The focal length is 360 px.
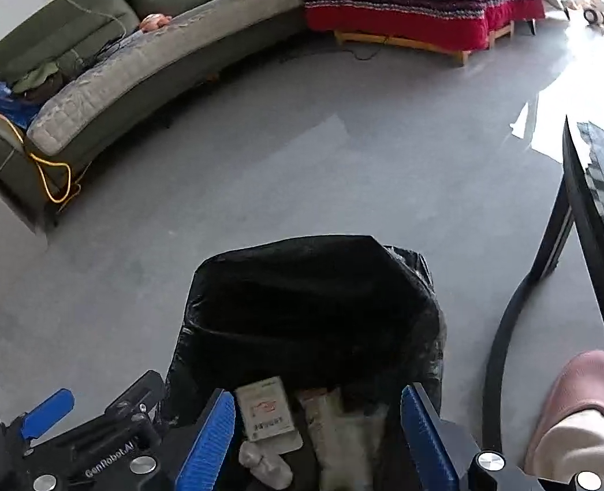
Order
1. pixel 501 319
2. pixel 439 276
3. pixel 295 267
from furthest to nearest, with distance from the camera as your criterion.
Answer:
1. pixel 439 276
2. pixel 501 319
3. pixel 295 267

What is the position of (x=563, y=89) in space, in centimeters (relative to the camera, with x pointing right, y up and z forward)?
(100.5, 68.2, 103.3)

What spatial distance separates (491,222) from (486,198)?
79 millimetres

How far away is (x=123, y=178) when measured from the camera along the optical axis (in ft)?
4.258

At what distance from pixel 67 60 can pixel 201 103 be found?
2.495ft

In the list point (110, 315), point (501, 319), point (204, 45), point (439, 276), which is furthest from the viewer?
point (204, 45)

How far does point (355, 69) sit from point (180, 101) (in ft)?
2.872

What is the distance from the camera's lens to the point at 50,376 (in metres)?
0.755

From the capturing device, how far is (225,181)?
104.3 cm

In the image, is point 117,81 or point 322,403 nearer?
point 322,403

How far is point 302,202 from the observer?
2.908 feet

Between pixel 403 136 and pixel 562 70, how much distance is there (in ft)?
3.342

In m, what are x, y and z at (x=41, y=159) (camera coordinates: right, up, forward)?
(-0.965, 0.368, 1.045)

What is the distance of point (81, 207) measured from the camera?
4.201 ft

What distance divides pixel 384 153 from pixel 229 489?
86.6 cm

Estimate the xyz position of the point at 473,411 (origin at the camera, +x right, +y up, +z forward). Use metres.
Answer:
(0.276, -0.256, 0.473)

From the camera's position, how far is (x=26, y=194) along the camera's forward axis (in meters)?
1.066

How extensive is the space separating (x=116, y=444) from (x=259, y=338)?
0.377m

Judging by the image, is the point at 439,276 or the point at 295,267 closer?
the point at 295,267

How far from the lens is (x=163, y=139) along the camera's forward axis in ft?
4.604

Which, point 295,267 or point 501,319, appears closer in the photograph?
point 295,267

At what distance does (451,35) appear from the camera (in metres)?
1.108

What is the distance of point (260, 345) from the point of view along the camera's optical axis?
0.498m
